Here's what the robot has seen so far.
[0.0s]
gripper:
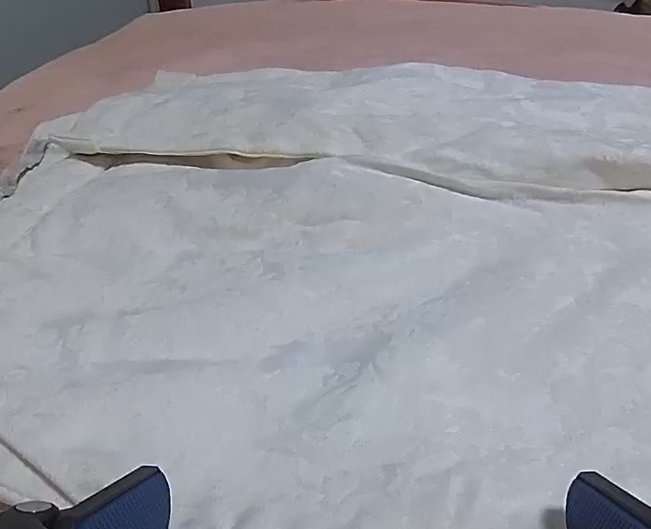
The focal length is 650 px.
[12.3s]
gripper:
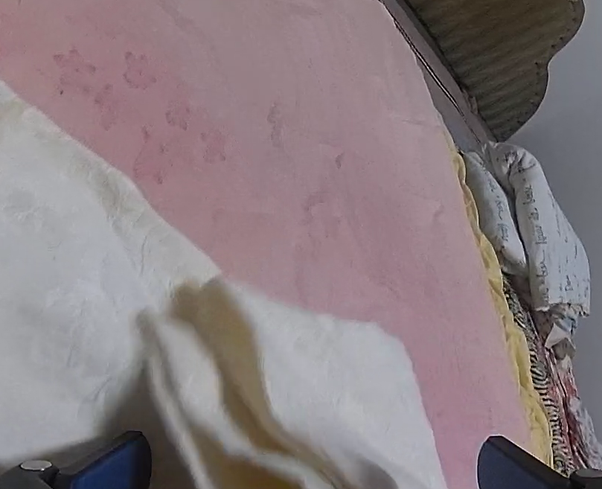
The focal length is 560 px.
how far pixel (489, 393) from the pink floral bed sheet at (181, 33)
The straight-line distance between pixel (489, 393) and the pink floral bed sheet at (181, 33) is 41.7 centimetres.
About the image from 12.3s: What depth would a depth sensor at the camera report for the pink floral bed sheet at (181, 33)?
The z-distance from the camera to the pink floral bed sheet at (181, 33) is 27.9 centimetres.
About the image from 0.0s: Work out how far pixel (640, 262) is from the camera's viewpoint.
From where the picture was taken, pixel (640, 262) is about 23.8 centimetres away.
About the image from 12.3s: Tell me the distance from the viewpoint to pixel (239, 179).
The photo places pixel (239, 179) at a depth of 26.9 centimetres.
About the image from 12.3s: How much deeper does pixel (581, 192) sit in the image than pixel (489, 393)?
The distance from the camera to pixel (581, 192) minus the distance to pixel (489, 393) comes out to 161.7 centimetres.
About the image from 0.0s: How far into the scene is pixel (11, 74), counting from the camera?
The camera is separated from pixel (11, 74) by 119.7 centimetres.
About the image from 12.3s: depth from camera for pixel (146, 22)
The z-distance from the camera to pixel (146, 22) is 25.5 centimetres.
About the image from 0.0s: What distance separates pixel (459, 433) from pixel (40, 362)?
As the crow flies, pixel (459, 433) to pixel (40, 362) is 15.2 centimetres.
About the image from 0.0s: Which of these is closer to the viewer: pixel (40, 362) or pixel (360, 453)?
Depth-wise, of pixel (40, 362) and pixel (360, 453), the nearer is pixel (360, 453).
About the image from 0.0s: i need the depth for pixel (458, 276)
From where the picture was taken, pixel (458, 276) is about 24.2 centimetres away.
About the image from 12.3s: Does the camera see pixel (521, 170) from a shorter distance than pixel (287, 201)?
No.
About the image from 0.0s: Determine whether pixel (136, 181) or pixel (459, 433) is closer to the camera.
Checking pixel (136, 181) against pixel (459, 433), the one with less depth is pixel (459, 433).
